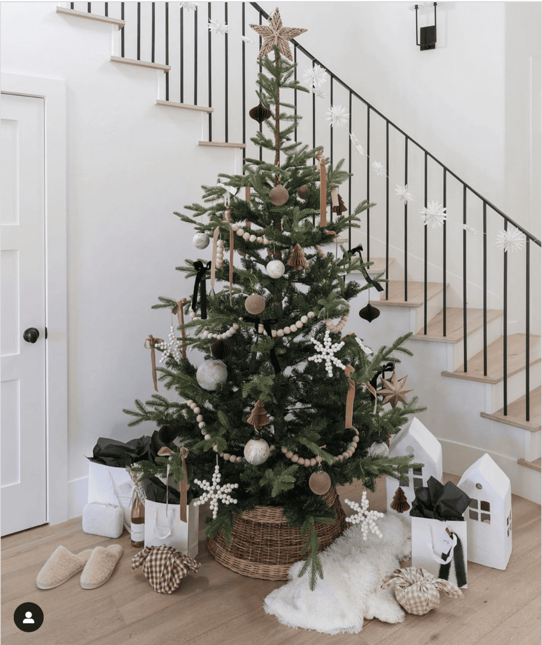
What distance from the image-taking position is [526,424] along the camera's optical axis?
2.62 metres

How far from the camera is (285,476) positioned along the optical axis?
1.71 meters

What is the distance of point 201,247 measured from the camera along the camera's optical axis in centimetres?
204

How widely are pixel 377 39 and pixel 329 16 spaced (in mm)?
441

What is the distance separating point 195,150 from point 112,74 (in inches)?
20.4

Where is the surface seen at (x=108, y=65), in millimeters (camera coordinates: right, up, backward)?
(-744, 1176, -2379)

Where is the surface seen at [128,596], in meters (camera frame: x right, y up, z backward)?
(-0.51, -0.99, -1.87)

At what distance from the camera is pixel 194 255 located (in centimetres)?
277

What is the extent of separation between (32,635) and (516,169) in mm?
3863

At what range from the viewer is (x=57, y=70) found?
7.37ft

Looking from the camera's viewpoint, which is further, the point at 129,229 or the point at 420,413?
the point at 420,413

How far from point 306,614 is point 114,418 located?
4.33 ft

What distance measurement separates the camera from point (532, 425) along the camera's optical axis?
2.60 meters

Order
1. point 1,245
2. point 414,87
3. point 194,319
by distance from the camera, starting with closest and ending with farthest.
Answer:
1. point 194,319
2. point 1,245
3. point 414,87

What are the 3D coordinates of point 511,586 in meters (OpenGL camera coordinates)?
(0.89, -0.98, -1.93)

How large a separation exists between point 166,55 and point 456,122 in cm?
220

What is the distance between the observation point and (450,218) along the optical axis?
3.96 meters

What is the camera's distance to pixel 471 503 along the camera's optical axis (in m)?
2.06

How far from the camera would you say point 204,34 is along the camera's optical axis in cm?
379

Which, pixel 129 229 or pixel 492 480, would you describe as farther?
pixel 129 229

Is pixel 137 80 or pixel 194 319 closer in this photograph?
pixel 194 319

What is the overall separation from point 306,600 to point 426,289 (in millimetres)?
1960

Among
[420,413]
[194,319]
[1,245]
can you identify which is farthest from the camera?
[420,413]
